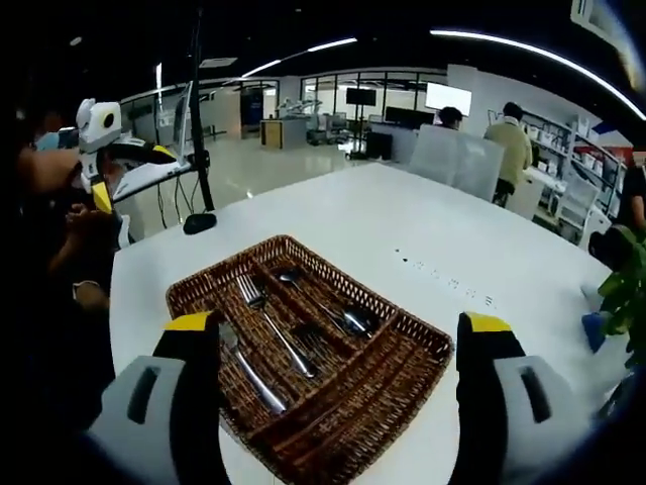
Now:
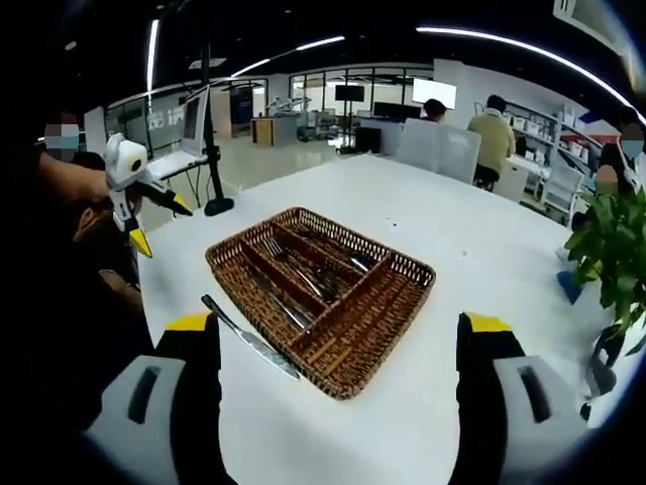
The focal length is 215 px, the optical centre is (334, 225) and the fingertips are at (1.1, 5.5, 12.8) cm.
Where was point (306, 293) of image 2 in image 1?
[281, 361]
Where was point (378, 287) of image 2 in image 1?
[376, 357]
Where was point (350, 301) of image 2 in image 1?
[337, 379]
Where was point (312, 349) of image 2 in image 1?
[282, 435]
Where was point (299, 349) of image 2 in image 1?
[266, 435]
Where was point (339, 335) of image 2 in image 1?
[318, 421]
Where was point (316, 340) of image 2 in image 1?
[289, 425]
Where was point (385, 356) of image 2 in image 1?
[378, 454]
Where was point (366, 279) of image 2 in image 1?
[362, 354]
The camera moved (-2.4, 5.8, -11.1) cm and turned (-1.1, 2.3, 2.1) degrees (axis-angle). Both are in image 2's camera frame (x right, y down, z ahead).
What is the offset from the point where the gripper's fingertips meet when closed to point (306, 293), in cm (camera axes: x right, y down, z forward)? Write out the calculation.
In image 1: (281, 361)
Lens distortion: too large to triangulate
Depth by eye ≈ 29.8 cm
Right of the camera ≈ -4.0 cm
Down from the camera ≈ 9.9 cm
From the fingertips = (right, down, depth) - fingertips = (-4.0, 9.9, 29.8) - (1.1, 5.5, 12.8) = (-5.1, 4.4, 17.0) cm
If I closed now, would that point be between the fingertips? no
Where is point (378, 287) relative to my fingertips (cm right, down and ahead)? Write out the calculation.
In image 1: (376, 357)
Lens distortion: too large to triangulate
Depth by eye ≈ 35.6 cm
Right of the camera ≈ 7.6 cm
Down from the camera ≈ 10.8 cm
From the fingertips = (right, down, depth) - fingertips = (7.6, 10.8, 35.6) - (1.1, 5.5, 12.8) = (6.5, 5.3, 22.8) cm
If I closed now, would that point be between the fingertips? no
